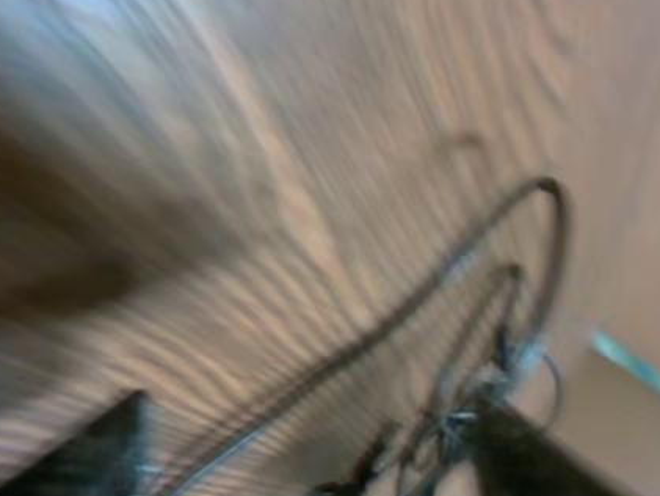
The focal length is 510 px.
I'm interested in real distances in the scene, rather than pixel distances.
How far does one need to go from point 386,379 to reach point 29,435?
172mm

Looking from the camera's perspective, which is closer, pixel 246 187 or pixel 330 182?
pixel 246 187

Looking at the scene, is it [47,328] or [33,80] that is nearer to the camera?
[33,80]

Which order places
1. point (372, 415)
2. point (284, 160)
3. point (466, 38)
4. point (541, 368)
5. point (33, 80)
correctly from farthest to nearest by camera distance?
point (541, 368), point (372, 415), point (466, 38), point (284, 160), point (33, 80)

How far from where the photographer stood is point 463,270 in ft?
0.800

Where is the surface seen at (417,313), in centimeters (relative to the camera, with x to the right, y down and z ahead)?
(3.9, 2.9, 23.1)

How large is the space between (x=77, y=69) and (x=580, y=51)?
0.199 m

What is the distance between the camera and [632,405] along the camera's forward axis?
1.035 metres

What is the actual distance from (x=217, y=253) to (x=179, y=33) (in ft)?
0.164

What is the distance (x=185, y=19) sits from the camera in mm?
82

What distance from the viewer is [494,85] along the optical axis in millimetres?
169

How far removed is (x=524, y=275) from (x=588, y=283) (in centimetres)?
26.3

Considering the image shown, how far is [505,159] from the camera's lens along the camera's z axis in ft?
0.688

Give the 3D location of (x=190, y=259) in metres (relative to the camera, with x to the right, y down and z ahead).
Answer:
(-0.031, 0.003, 0.111)

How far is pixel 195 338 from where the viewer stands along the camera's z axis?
0.417 ft

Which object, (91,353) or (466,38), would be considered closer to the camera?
(91,353)

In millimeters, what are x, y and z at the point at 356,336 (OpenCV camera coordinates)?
(10, 34, 198)

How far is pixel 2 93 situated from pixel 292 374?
0.129 m

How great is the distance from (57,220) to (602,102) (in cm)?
26.8

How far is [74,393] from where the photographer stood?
4.23 inches

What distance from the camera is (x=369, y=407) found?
0.254 metres

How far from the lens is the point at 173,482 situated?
0.514 ft

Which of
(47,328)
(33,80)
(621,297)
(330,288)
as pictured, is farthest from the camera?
(621,297)
